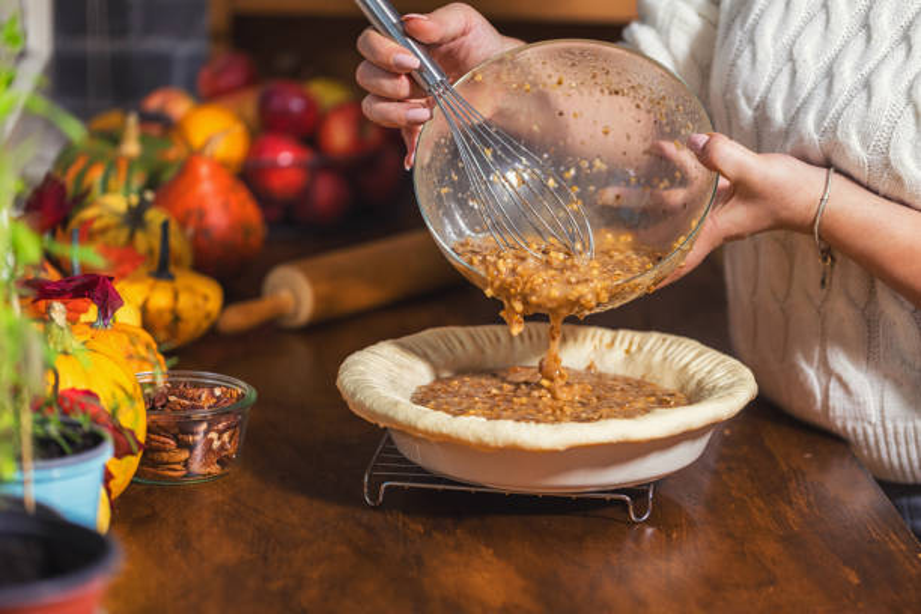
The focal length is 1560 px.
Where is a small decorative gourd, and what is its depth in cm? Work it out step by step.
Location: (101, 384)
Opposite edges: (53, 304), (139, 461)
Apparent span = √((139 − 53)² + (461 − 304)²) = 179 px
Physical span ≈ 10.1 cm
Distance from the camera = focal length × physical span / apparent span = 1560 × 10.1 / 179 = 88.0 cm
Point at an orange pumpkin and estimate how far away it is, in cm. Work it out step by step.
Location: (214, 214)
Opposite edges: (184, 163), (243, 264)
Apparent span = √((243 − 184)² + (264 − 163)²) = 117 px
Physical span ≈ 10.5 cm
Distance from the camera = focal length × physical span / apparent span = 1560 × 10.5 / 117 = 140.0 cm
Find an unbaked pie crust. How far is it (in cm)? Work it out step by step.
Location: (581, 346)
Opposite edges: (337, 382), (756, 386)
Apparent span = √((756 − 337)² + (386 − 382)²) = 419 px
Physical span ≈ 27.6 cm
Distance from the camera = focal length × physical span / apparent span = 1560 × 27.6 / 419 = 102.8 cm
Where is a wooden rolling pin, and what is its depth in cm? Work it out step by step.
Location: (343, 282)
Opposite edges: (220, 318), (443, 255)
Apparent span = √((443 − 220)² + (318 − 255)²) = 232 px
Physical span ≈ 20.6 cm
Distance from the camera = focal length × physical span / apparent span = 1560 × 20.6 / 232 = 138.5 cm
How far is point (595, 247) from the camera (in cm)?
106.9
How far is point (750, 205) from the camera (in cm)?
105.9
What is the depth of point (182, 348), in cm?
127.2
